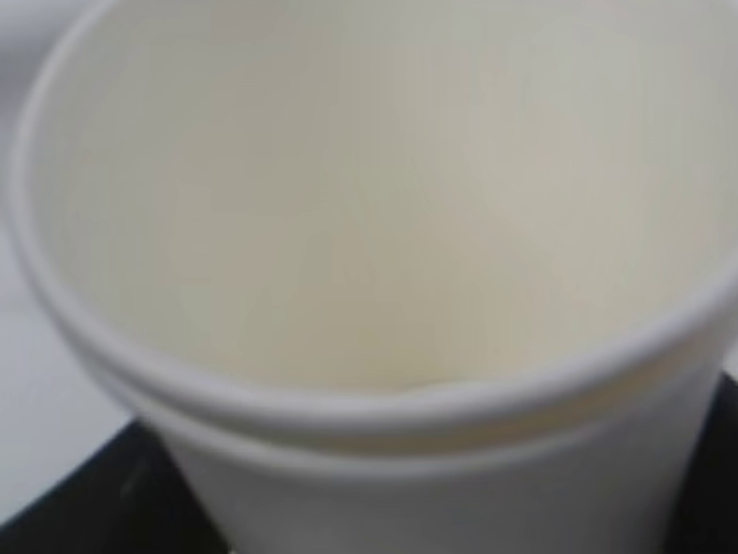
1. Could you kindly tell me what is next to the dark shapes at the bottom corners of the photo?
The white cup is between the dark shapes at the bottom corners.
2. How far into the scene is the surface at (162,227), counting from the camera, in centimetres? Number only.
11.1
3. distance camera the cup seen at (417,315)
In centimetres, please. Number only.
15.4
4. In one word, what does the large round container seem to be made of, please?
Paper
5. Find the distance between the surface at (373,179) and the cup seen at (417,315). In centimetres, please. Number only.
3.0
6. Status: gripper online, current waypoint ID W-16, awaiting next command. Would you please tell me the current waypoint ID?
The current waypoint ID is W-16.
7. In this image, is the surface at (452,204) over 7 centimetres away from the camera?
Yes
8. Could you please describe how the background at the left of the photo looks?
Pale, blurry and plain
